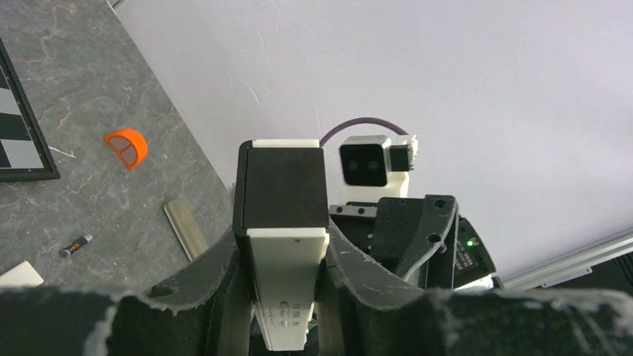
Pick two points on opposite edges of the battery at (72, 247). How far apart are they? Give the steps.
Real size: about 3.9 cm
Edges: (61, 255), (91, 236)
Size in pixels = sqrt((91 - 61)^2 + (255 - 236)^2) = 36 px
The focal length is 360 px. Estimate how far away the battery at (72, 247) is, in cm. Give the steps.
Depth = focal length * real size / size in pixels = 360 * 3.9 / 36 = 39.0 cm
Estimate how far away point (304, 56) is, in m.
0.773
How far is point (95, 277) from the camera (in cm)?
42.4
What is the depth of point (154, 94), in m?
0.756
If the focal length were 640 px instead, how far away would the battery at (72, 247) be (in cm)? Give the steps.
Depth = focal length * real size / size in pixels = 640 * 3.9 / 36 = 69.3 cm
